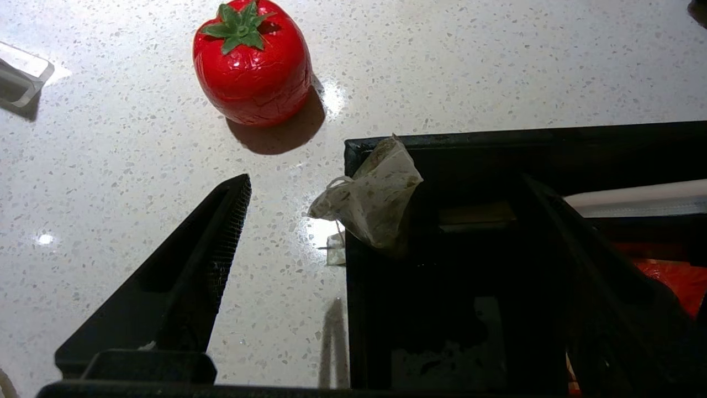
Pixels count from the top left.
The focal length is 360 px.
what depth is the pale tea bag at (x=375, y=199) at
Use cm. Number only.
12.0

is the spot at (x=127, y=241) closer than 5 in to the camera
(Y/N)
N.

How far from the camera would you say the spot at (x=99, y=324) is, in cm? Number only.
6.8

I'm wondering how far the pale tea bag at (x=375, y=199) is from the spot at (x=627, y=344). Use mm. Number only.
75

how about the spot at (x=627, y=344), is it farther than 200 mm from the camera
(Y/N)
N.

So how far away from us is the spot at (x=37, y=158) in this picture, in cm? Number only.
26.8

